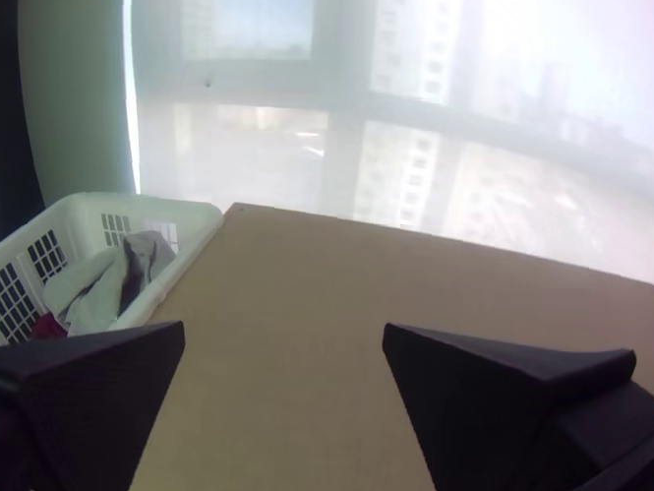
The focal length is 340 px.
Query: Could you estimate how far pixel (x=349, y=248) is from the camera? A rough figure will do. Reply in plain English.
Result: The depth of pixel (x=349, y=248) is 51 cm.
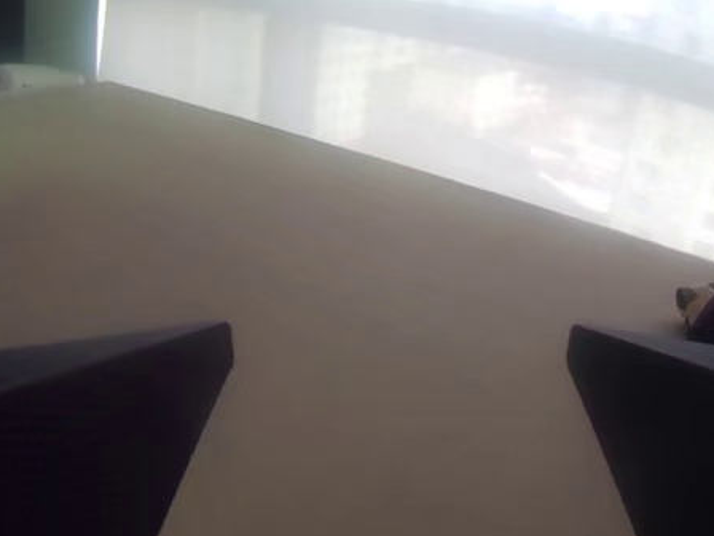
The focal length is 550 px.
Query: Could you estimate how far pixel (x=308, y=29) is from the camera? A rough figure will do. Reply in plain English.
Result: The depth of pixel (x=308, y=29) is 86 cm.
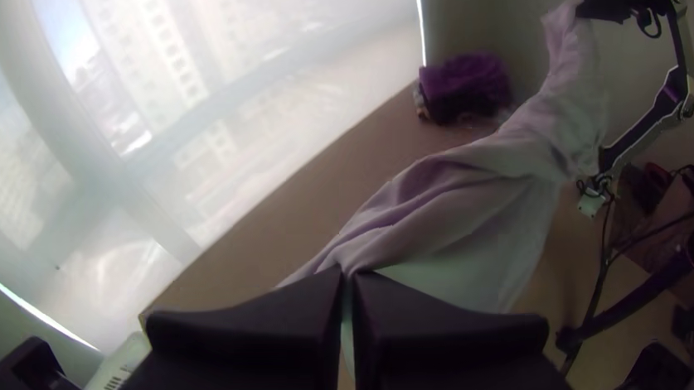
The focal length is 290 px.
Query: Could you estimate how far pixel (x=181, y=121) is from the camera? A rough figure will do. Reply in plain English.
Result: The depth of pixel (x=181, y=121) is 65 cm.
